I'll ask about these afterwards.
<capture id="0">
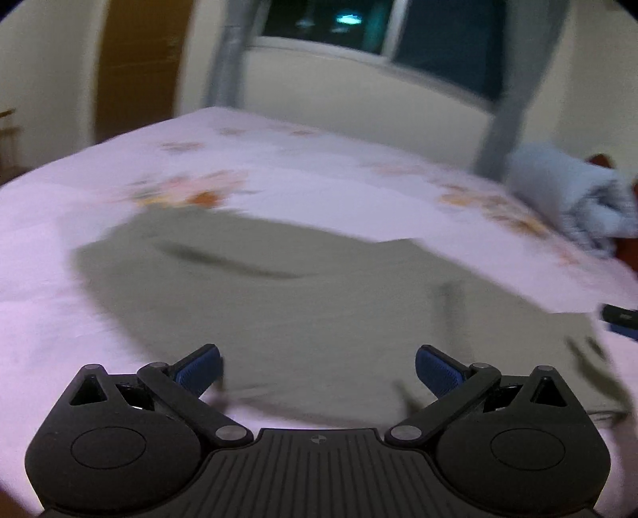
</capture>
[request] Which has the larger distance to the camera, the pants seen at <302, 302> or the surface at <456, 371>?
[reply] the pants seen at <302, 302>
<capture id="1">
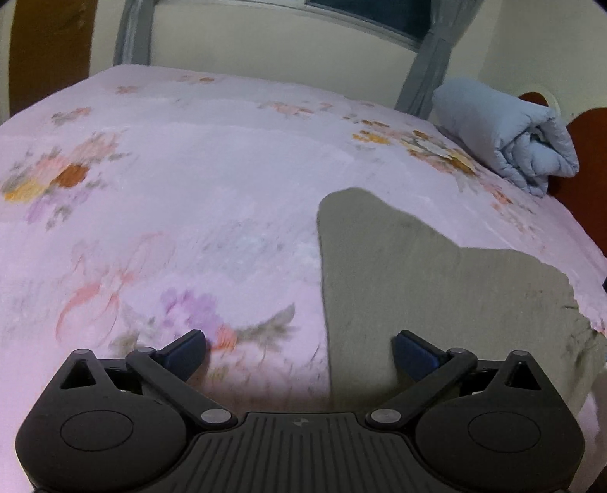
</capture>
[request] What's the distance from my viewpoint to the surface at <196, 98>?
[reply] 0.587 m
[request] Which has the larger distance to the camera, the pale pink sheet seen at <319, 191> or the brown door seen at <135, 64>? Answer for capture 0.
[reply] the brown door
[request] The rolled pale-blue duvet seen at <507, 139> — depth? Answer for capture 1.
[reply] 0.708 m
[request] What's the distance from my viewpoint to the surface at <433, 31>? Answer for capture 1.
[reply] 1.225 m
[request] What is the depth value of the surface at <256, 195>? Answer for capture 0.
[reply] 0.442 m
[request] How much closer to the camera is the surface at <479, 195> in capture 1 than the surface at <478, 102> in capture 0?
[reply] 0.881 m
